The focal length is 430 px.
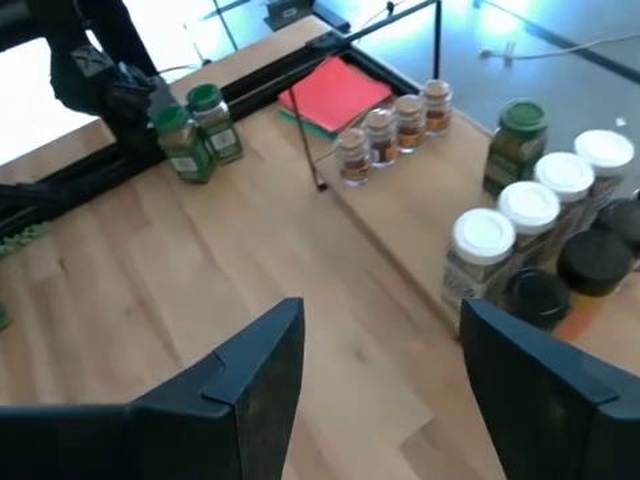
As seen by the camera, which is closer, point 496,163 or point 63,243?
point 496,163

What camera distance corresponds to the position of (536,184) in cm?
33.6

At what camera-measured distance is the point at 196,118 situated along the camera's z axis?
57.7 centimetres

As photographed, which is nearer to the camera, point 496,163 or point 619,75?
point 496,163

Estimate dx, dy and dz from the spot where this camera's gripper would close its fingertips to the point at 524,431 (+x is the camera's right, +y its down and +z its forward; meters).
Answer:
(0.019, 0.015, -0.035)

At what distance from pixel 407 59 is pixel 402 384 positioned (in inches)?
78.92

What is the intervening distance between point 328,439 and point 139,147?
1.594 ft

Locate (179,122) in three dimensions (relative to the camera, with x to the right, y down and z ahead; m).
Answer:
(-0.177, -0.149, 0.556)

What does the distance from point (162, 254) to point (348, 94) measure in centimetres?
36.1

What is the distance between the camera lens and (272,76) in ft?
2.409

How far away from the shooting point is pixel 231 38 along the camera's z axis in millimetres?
2418

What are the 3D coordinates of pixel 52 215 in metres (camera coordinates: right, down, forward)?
(-0.380, -0.035, 0.633)

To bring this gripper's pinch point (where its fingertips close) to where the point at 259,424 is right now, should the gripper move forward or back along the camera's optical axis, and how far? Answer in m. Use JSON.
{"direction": "back", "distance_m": 0.039}

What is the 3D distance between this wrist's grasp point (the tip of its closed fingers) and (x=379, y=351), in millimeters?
347

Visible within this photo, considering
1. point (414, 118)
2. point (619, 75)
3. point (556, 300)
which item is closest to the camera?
point (556, 300)

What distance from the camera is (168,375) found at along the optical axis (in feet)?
1.527

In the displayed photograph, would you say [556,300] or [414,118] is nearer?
[556,300]

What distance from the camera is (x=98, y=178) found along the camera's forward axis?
642 millimetres

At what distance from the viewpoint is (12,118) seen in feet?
6.895

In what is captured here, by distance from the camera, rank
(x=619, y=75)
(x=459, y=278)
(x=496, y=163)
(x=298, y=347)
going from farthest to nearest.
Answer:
(x=619, y=75), (x=496, y=163), (x=459, y=278), (x=298, y=347)

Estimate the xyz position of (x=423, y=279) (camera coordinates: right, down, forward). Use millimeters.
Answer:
(104, 39, 427)

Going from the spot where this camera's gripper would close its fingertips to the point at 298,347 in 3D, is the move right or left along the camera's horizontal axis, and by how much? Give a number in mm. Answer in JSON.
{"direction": "left", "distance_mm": 21}

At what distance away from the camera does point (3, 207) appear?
62.7 centimetres

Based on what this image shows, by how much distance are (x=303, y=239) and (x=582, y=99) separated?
5.663ft

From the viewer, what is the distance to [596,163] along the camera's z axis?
34.0cm

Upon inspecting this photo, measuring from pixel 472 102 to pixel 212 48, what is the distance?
1441 millimetres

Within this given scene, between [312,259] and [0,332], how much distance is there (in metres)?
0.386
